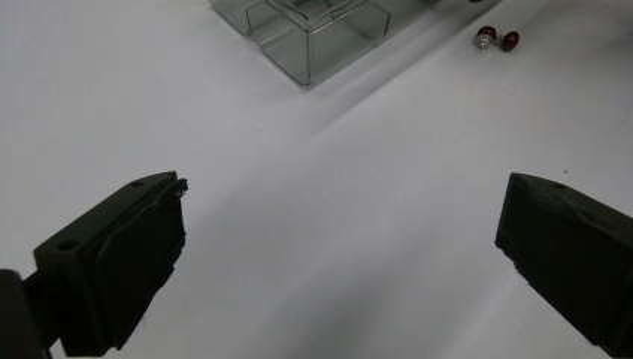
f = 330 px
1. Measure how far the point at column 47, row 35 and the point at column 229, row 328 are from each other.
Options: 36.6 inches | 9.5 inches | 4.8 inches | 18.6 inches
9.5 inches
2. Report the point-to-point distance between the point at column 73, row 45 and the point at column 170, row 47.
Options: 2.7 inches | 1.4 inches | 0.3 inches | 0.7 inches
2.7 inches
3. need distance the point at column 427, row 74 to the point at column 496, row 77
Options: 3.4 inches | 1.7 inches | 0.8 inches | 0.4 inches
1.7 inches
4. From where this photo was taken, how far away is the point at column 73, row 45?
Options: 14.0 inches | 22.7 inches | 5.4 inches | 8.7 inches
8.7 inches
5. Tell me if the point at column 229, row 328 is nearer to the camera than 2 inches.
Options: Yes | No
No
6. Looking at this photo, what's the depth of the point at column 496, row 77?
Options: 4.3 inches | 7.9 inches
7.9 inches
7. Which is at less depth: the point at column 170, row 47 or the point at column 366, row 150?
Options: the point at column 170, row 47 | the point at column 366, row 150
the point at column 366, row 150
